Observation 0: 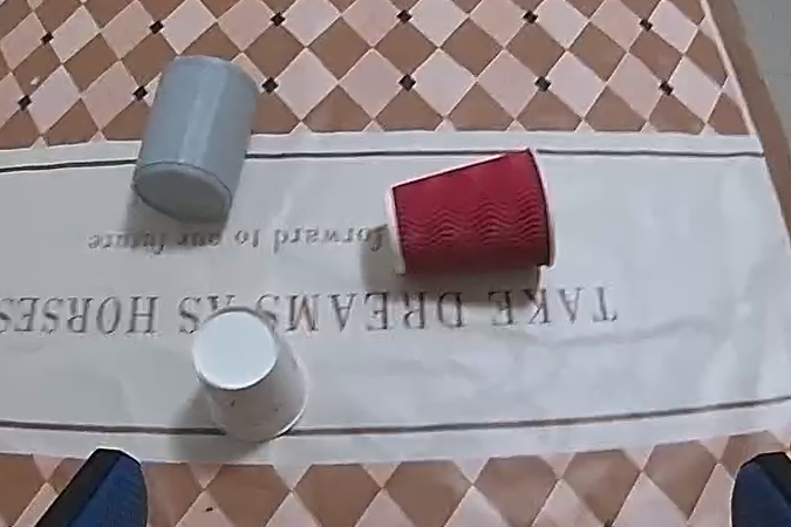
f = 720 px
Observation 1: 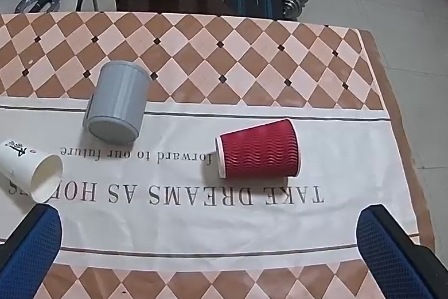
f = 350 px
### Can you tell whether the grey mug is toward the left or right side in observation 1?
left

